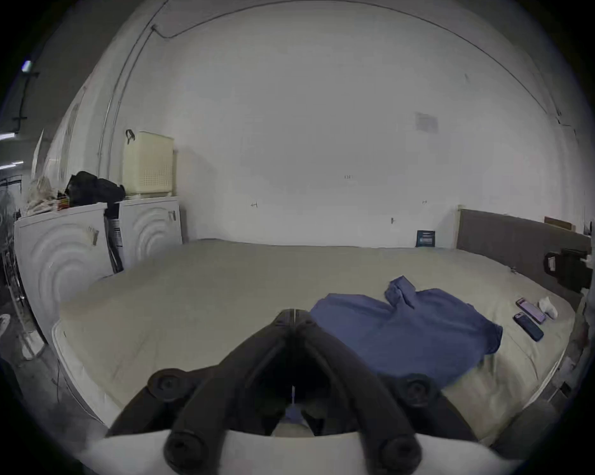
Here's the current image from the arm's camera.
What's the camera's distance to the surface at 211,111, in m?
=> 1.108 m
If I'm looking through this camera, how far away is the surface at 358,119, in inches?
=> 40.9 in
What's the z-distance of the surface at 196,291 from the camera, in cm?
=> 51.9 cm
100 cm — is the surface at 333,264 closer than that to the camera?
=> Yes
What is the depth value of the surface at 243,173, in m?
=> 1.198 m
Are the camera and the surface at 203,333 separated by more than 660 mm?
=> No
